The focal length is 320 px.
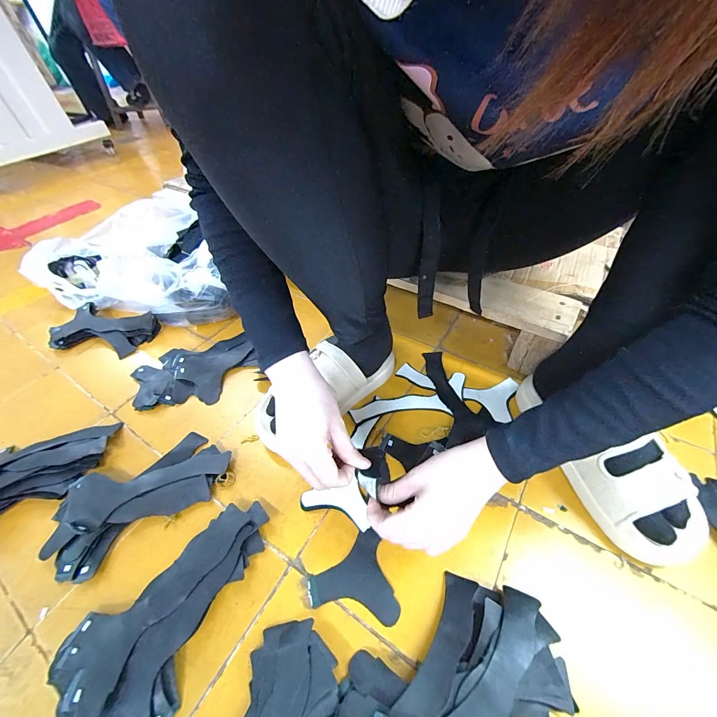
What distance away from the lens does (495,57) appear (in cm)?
17.6

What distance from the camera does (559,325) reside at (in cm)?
45.2

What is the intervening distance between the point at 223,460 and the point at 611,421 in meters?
0.446

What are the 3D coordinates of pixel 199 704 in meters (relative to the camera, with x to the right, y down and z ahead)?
(-0.148, 0.322, 0.296)

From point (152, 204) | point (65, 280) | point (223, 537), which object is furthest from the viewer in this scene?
point (152, 204)

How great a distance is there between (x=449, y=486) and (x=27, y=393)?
730 mm

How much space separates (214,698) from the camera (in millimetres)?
299

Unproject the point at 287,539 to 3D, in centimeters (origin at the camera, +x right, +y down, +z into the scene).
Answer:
(-8.6, 22.1, 38.7)

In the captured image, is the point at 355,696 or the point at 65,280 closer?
the point at 355,696

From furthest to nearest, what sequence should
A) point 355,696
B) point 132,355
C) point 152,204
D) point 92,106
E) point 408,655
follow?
1. point 92,106
2. point 152,204
3. point 132,355
4. point 408,655
5. point 355,696

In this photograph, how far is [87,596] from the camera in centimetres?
35.8

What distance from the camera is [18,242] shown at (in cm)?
102.8

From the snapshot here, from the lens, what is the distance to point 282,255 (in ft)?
0.997

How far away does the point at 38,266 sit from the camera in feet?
2.218

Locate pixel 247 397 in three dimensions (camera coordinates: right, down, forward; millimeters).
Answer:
(-189, 66, 542)

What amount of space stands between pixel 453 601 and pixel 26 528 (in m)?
0.538

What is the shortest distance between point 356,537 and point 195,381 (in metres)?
0.367

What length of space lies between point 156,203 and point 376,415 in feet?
2.667

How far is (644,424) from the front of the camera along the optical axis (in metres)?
0.243

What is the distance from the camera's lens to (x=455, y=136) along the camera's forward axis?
249 mm

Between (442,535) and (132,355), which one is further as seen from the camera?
(132,355)

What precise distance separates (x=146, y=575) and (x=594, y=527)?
1.731ft

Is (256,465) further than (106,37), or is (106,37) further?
(106,37)
